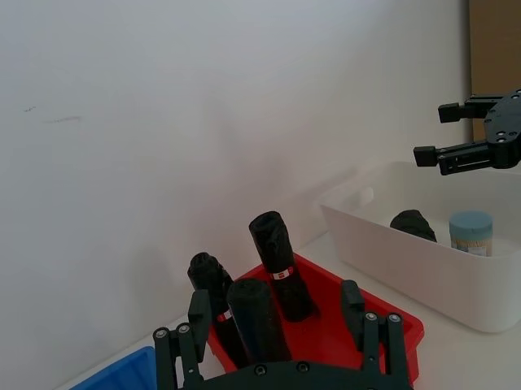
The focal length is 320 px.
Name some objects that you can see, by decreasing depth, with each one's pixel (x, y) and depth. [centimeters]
1. brown cardboard box: [495, 25]; 66.6 cm
2. red plastic bin: [323, 337]; 41.7 cm
3. crumpled black object: [269, 231]; 39.3 cm
4. crumpled black object: [204, 271]; 35.6 cm
5. white plastic bin: [483, 294]; 32.5 cm
6. crumpled black object: [251, 303]; 27.6 cm

